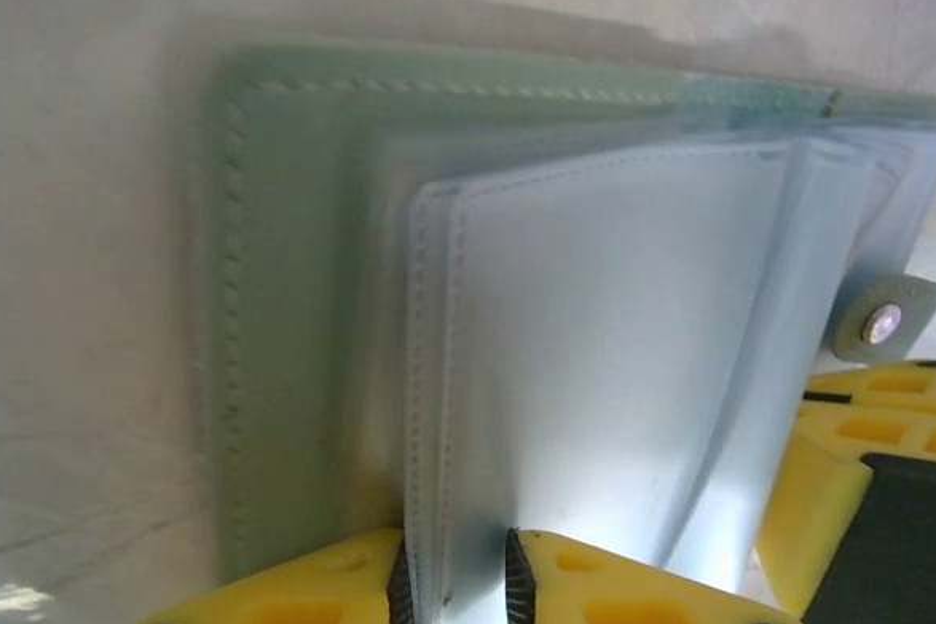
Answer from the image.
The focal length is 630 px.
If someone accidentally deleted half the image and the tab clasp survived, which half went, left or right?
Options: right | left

left

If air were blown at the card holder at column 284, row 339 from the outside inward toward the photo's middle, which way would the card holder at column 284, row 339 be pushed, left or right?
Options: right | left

right

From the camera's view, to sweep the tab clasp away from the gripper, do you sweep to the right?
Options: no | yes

yes

